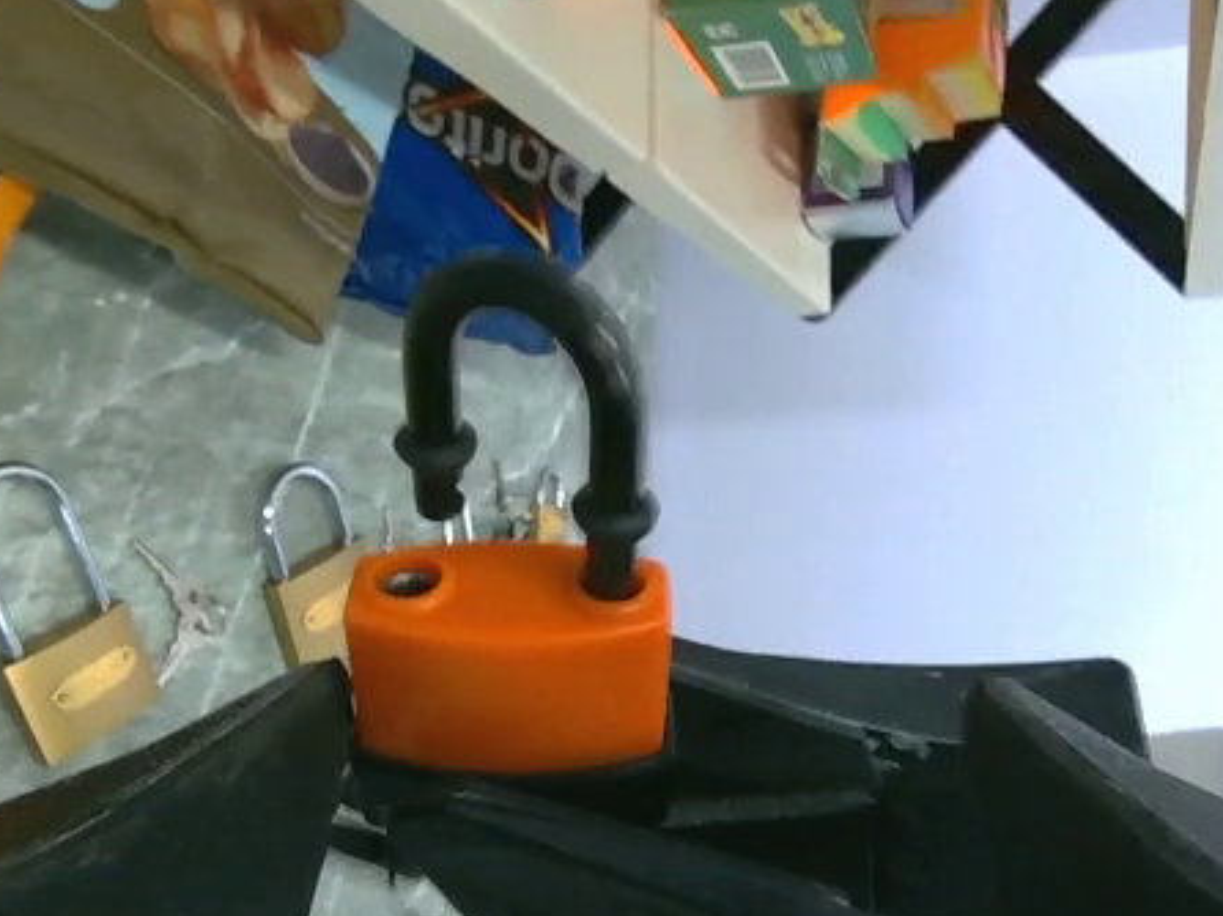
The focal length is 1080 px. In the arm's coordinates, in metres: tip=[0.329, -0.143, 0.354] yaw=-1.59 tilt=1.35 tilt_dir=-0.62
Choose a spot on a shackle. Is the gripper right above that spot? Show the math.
Shackle: pixel (1, 473)
Spot straight below the gripper: (658, 691)
Offset right in the picture ≈ 0.134 m, after correcting for the viewing angle (in raw pixels, the point is left of the landing spot)
Offset up in the picture ≈ 0.064 m
Picture right, in the arm's axes = (cos(yaw), sin(yaw)) = (cos(-1.59), sin(-1.59)) = (-0.019, -1.000)
Picture up, in the arm's axes = (-sin(yaw), cos(yaw)) = (1.000, -0.019)
Move = offset right * picture right + offset up * picture up = 0.134 * (-0.019, -1.000) + 0.064 * (1.000, -0.019) = (0.061, -0.135) m
Target = tip + move = (0.329, -0.143) + (0.061, -0.135) = (0.390, -0.278) m
Length of the move = sqrt(0.061^2 + (-0.135)^2) = 0.148 m
Lined up (within 0.02 m)? 0.148 >= 0.02, so no
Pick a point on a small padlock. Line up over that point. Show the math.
Small padlock: pixel (305, 599)
Spot straight below the gripper: (658, 691)
Offset right in the picture ≈ 0.285 m, after correcting for the viewing angle (in raw pixels, the point is left of the landing spot)
Offset up in the picture ≈ 0.019 m
Picture right, in the arm's axes = (cos(yaw), sin(yaw)) = (cos(-1.59), sin(-1.59)) = (-0.019, -1.000)
Picture up, in the arm's axes = (-sin(yaw), cos(yaw)) = (1.000, -0.019)
Move = offset right * picture right + offset up * picture up = 0.285 * (-0.019, -1.000) + 0.019 * (1.000, -0.019) = (0.014, -0.285) m
Target = tip + move = (0.329, -0.143) + (0.014, -0.285) = (0.343, -0.428) m
Length of the move = sqrt(0.014^2 + (-0.285)^2) = 0.285 m
Lined up to begin with (within 0.02 m)? 0.285 >= 0.02, so no
